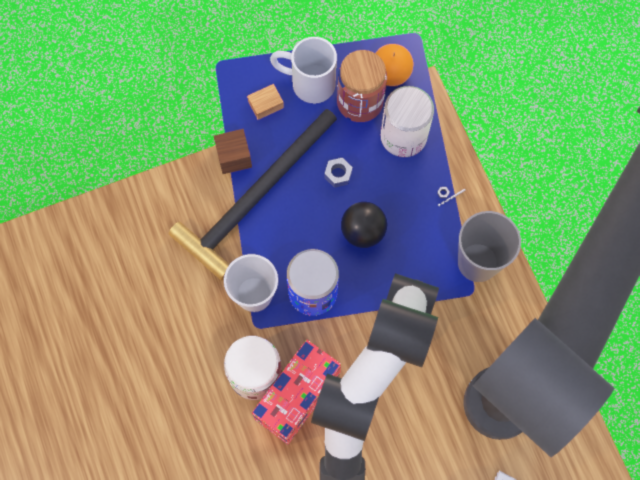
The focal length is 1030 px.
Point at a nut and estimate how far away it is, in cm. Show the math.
Location: (341, 165)
Endpoints: (338, 159), (338, 186)
Size in the image = 186 − 159 = 27 px
Real size ≈ 4.4 cm
Depth = focal length × real size ÷ size in the image = 1030 × 4.4 ÷ 27 = 167.9 cm
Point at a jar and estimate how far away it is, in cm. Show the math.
Location: (361, 86)
Endpoints: (338, 84), (385, 87)
Size in the image = √((385 − 338)² + (87 − 84)²) = 47 px
Real size ≈ 7.1 cm
Depth = focal length × real size ÷ size in the image = 1030 × 7.1 ÷ 47 = 155.6 cm
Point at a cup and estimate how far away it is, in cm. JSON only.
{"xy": [251, 282], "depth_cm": 156.9}
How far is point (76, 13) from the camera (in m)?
2.43
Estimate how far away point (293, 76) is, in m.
1.62
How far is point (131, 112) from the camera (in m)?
2.35
